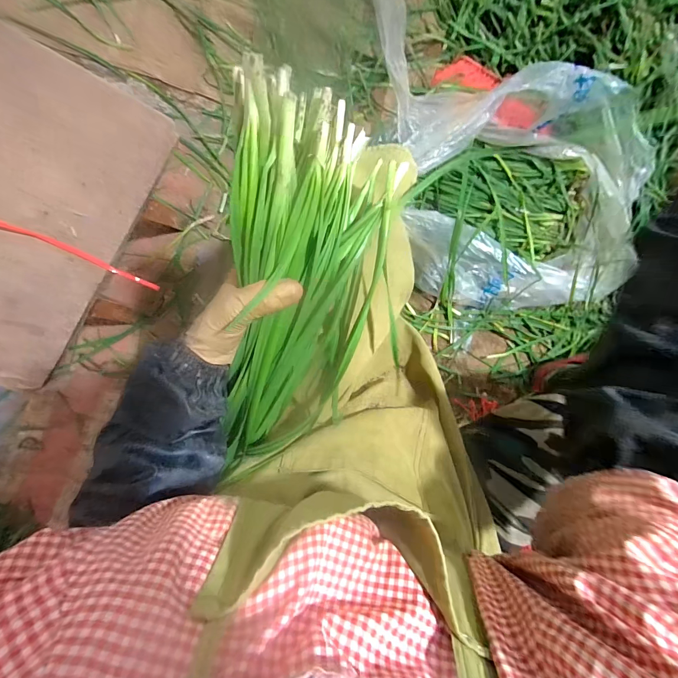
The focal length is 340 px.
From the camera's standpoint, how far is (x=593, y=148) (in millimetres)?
766

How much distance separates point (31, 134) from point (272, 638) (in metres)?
0.620

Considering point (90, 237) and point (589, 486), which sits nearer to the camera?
point (589, 486)

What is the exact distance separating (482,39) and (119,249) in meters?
0.937

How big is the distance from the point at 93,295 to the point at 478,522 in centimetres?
56.2

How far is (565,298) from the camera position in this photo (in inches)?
31.20

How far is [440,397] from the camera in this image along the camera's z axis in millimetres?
442

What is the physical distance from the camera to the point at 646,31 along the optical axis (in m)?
0.714

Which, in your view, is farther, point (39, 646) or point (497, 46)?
point (497, 46)

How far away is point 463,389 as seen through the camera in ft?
2.740

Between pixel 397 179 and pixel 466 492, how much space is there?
0.353 metres

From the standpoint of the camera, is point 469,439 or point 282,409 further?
point 469,439

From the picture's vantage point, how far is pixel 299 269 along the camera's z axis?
0.278 metres

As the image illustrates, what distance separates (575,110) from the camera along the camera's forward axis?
709 millimetres

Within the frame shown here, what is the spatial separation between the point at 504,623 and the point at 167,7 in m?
1.202

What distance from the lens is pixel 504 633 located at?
8.04 inches

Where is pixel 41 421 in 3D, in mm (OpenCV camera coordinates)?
(-646, 179, 740)

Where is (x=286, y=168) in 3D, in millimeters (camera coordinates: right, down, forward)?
(-36, -118, 236)

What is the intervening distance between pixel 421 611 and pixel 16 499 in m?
0.984

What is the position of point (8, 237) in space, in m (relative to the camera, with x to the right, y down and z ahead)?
(-0.392, -0.120, 0.405)

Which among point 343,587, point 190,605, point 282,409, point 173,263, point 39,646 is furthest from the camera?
point 173,263

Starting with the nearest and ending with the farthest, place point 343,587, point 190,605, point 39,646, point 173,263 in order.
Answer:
point 39,646 < point 190,605 < point 343,587 < point 173,263

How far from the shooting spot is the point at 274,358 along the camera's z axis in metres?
0.298
